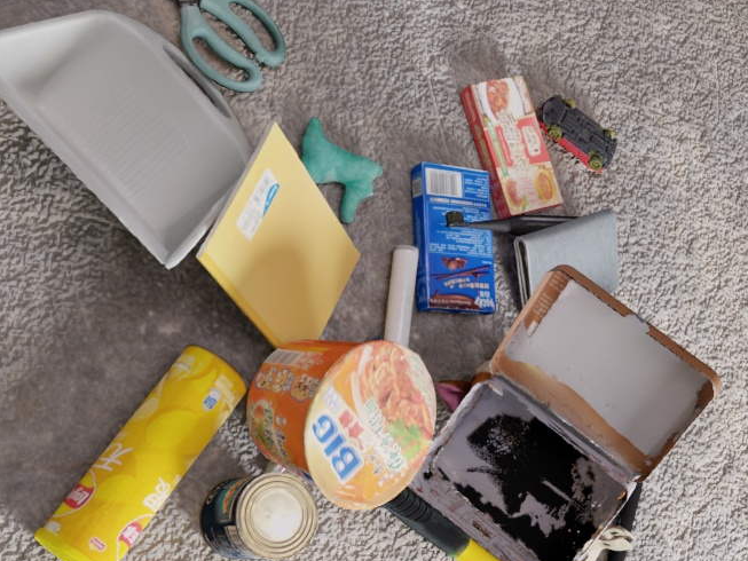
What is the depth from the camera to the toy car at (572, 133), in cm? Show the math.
Edge pixels: (541, 105), (612, 159)
Actual span parallel to the image plane ≈ 10.3 cm
Span in pixels = √((612 − 541)² + (159 − 105)²) = 89 px
Focal length ≈ 1050 px
Depth = focal length × actual span / span in pixels = 1050 × 10.3 / 89 = 121.5 cm
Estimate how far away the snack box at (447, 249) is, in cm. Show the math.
Edge pixels: (447, 165), (454, 312)
Actual span parallel to the image plane ≈ 15.7 cm
Span in pixels = √((454 − 447)² + (312 − 165)²) = 147 px
Depth = focal length × actual span / span in pixels = 1050 × 15.7 / 147 = 112.1 cm
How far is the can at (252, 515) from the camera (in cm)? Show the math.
Edge pixels: (200, 515), (317, 515)
Actual span parallel to the image plane ≈ 10.4 cm
Span in pixels = 317 − 200 = 117 px
Depth = focal length × actual span / span in pixels = 1050 × 10.4 / 117 = 93.3 cm
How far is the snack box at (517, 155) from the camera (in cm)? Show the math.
Edge pixels: (491, 79), (534, 212)
Actual span parallel to the image plane ≈ 15.4 cm
Span in pixels = √((534 − 491)² + (212 − 79)²) = 140 px
Depth = focal length × actual span / span in pixels = 1050 × 15.4 / 140 = 115.5 cm
